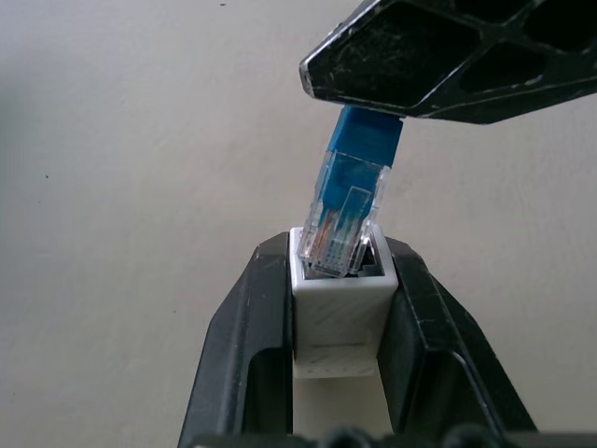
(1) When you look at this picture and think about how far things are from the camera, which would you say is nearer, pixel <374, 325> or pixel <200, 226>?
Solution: Pixel <374, 325> is closer.
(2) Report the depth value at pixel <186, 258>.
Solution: The depth is 10.4 cm.
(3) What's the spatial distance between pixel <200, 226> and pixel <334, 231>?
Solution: Around 5.4 cm.
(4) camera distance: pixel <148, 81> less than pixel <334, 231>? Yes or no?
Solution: No
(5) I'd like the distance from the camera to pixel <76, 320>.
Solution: Its depth is about 9.3 cm.
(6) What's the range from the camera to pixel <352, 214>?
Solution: It's about 6.9 cm away.
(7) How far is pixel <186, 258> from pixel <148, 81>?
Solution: About 7.8 cm, straight-line.
